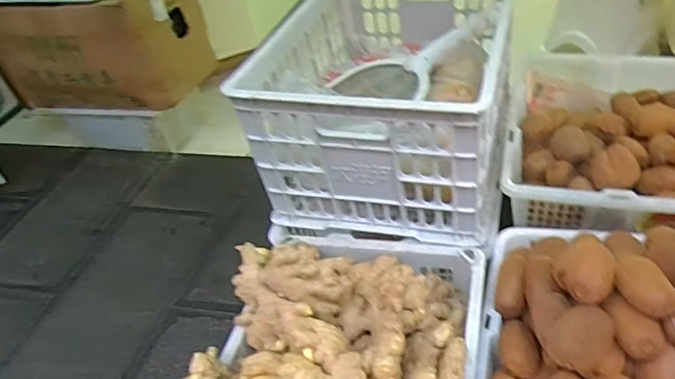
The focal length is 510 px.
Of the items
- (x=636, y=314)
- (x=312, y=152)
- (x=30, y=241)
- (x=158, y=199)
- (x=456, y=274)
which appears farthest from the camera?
(x=158, y=199)

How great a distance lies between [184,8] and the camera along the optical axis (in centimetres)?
161.7

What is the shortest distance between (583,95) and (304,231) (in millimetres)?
529

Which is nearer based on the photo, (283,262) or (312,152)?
(283,262)

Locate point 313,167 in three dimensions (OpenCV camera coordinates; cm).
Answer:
(-2.8, -2.8, 71.2)

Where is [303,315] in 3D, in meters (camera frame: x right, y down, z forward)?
(-0.032, 0.133, 0.543)

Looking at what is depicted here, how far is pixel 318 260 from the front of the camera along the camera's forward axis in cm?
65.1

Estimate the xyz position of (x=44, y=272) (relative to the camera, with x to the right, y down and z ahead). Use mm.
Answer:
(-589, 175, 1161)

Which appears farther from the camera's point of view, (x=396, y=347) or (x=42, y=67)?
(x=42, y=67)

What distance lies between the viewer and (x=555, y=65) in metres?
0.851

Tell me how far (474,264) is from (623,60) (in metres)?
0.484

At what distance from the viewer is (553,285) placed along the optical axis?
0.513m

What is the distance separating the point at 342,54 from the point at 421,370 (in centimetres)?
65.2

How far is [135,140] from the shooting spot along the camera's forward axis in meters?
1.723

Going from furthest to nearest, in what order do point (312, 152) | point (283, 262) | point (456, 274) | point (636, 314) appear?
point (312, 152), point (456, 274), point (283, 262), point (636, 314)

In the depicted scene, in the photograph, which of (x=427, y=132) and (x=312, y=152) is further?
(x=312, y=152)

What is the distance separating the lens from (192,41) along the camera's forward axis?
165.1 centimetres

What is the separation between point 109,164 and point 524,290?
4.000 ft

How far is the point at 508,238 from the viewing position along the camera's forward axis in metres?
0.633

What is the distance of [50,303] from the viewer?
1.106 m

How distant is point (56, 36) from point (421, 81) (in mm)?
1151

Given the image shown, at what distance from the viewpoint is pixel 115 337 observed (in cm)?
109.7

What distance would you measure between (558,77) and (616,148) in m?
0.246
